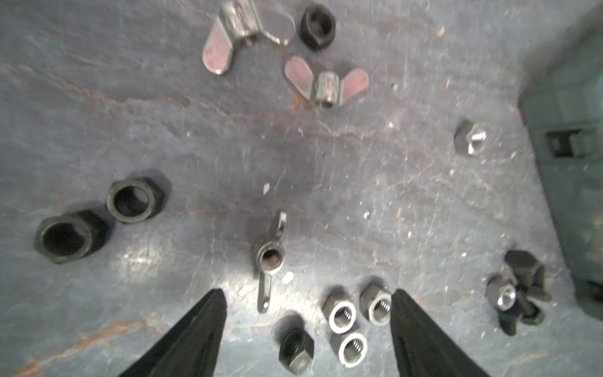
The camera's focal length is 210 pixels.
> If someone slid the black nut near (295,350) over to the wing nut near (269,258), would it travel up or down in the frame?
Up.
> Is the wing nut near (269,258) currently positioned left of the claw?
Yes.
